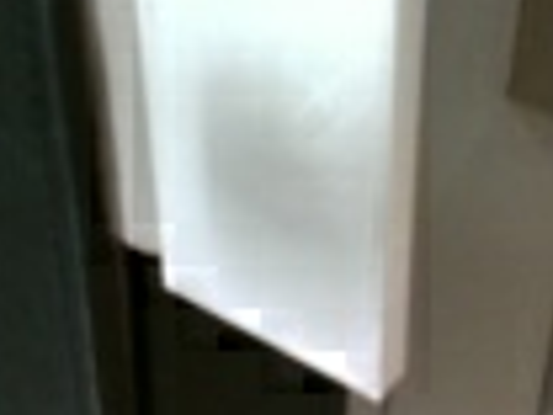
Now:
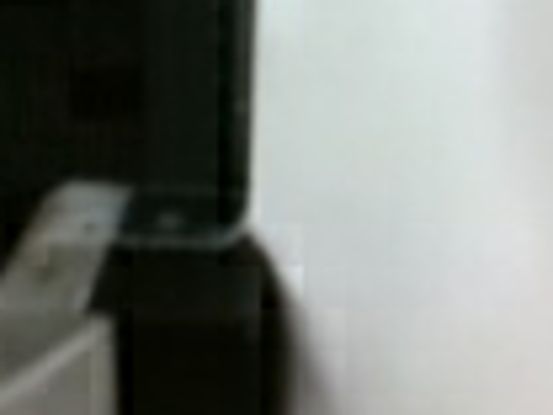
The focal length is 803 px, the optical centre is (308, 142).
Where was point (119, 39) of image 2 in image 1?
out of view
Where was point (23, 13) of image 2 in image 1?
out of view
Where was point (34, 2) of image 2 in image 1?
out of view
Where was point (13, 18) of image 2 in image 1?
out of view
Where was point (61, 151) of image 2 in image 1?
out of view
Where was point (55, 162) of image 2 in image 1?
out of view
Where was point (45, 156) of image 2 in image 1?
out of view
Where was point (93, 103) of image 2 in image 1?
out of view
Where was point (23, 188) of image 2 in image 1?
out of view
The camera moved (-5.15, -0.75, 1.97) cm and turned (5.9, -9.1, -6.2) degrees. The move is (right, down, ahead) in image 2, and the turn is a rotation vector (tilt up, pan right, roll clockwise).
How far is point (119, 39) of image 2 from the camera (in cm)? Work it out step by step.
In image 1: out of view, so can't triangulate
Depth by eye ≈ 35.2 cm
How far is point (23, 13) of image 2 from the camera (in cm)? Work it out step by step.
In image 1: out of view, so can't triangulate
Depth by eye ≈ 33.9 cm
